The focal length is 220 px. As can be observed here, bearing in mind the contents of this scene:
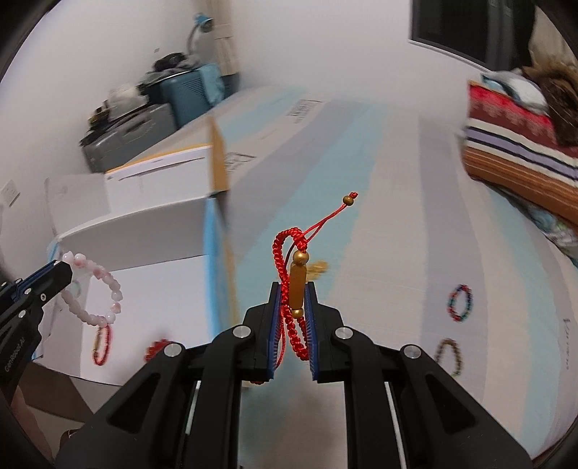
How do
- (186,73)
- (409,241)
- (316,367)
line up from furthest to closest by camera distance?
(186,73)
(409,241)
(316,367)

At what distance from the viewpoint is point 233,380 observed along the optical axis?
5.2 cm

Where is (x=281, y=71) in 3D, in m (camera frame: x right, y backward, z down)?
(-0.078, -1.005, -0.924)

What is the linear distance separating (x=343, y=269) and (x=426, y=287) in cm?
14.7

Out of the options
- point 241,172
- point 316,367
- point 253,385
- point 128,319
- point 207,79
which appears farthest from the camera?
point 207,79

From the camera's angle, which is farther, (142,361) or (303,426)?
(142,361)

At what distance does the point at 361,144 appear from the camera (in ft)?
2.254

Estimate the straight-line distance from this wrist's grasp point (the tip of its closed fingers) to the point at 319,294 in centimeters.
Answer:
19.6

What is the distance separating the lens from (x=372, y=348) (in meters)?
0.065

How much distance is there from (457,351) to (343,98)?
114.9 cm

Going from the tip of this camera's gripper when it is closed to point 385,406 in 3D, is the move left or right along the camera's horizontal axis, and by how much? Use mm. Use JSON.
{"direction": "right", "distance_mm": 22}

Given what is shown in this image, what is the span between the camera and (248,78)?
109.3cm

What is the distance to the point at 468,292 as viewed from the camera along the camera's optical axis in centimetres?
30.1

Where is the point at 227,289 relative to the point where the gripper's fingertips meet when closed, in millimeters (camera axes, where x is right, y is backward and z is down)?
(-89, -145, 34)

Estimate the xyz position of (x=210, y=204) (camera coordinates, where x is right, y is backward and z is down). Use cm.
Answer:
(-10.8, -27.1, -3.9)

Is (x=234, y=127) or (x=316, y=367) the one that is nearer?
(x=316, y=367)

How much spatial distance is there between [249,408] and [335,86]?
1286 mm

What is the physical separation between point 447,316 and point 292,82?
1274 mm

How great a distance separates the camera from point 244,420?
19.6 centimetres

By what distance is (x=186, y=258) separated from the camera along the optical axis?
35.5cm

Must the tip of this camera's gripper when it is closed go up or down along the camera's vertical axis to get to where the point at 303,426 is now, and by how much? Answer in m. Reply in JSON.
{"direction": "down", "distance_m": 0.191}

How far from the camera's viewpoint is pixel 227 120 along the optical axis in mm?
840

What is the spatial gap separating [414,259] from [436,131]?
78.9cm

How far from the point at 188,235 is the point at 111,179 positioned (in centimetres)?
35.4

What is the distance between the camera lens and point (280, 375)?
239 millimetres

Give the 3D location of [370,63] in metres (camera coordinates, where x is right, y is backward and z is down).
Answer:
(0.373, -0.812, -0.852)
